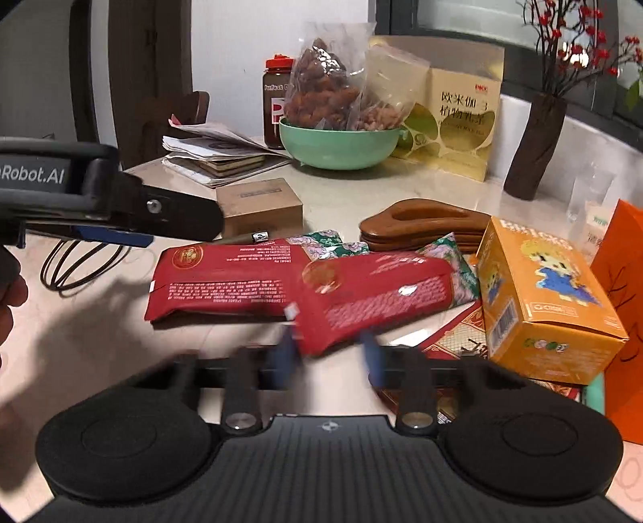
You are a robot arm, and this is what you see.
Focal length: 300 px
camera to the berry-branch vase located at (535, 145) distance pls
=> 32.7 centimeters
camera to point (332, 182) distance pls
=> 37.9 centimeters
camera to the marble-patterned desk located at (346, 189) distance pls
=> 36.0 centimeters
camera to point (222, 27) distance pls
=> 60.4 centimeters
camera to point (373, 275) distance pls
=> 18.8 centimeters
camera to point (391, 40) distance pls
=> 40.2 centimeters
